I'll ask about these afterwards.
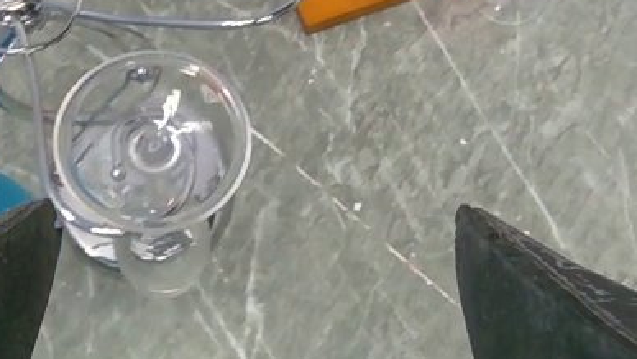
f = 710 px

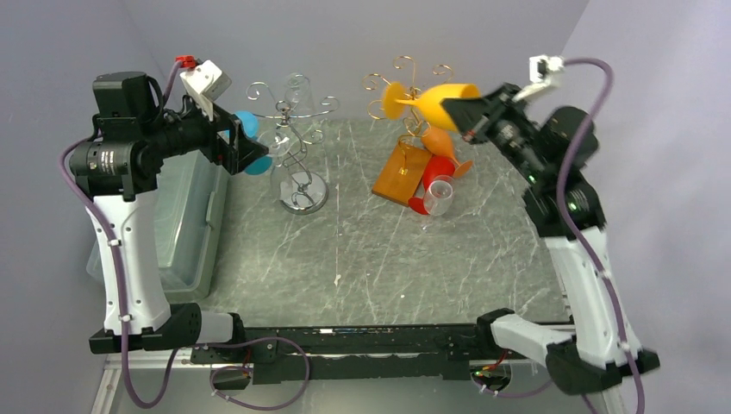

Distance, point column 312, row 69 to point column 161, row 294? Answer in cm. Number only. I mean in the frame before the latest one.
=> 23.7
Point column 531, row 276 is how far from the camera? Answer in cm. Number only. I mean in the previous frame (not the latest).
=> 10.8
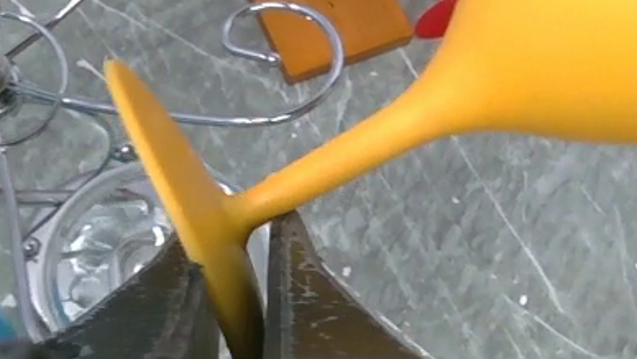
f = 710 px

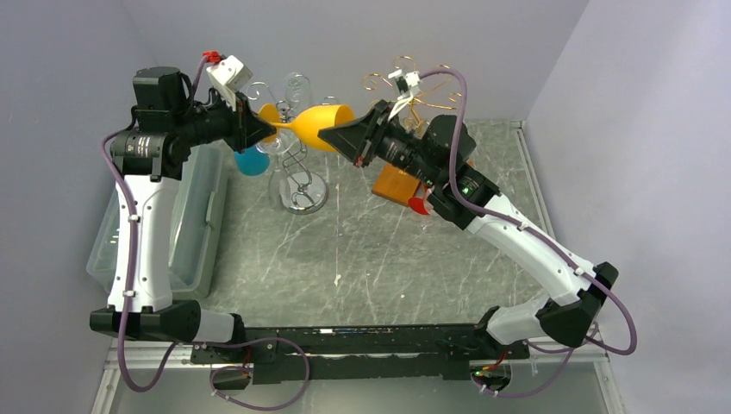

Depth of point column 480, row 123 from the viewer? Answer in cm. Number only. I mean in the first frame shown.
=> 63.6
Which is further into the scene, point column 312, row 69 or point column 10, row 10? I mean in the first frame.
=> point column 312, row 69
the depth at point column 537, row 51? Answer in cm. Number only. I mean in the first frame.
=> 66.1
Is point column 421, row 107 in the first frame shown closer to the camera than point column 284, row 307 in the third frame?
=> no
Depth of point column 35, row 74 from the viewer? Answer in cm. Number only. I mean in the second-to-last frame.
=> 59.0
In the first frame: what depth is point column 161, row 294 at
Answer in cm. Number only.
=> 58.2
